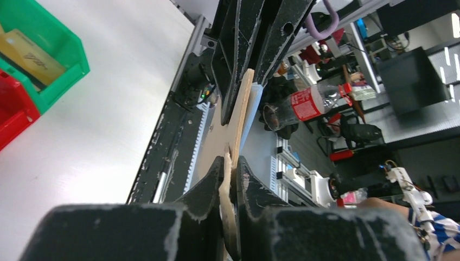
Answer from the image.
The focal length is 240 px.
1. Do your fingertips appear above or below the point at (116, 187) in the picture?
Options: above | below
above
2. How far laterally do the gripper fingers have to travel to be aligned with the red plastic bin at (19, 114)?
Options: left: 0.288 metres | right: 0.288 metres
left: 0.288 metres
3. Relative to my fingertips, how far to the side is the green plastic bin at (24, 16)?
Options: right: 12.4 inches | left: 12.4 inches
left: 12.4 inches
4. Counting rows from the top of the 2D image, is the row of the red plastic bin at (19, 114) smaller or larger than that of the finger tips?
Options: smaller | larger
smaller
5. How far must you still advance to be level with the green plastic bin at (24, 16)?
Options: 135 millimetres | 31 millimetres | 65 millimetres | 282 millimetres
282 millimetres
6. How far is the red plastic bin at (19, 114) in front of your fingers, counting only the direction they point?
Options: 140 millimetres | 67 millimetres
140 millimetres
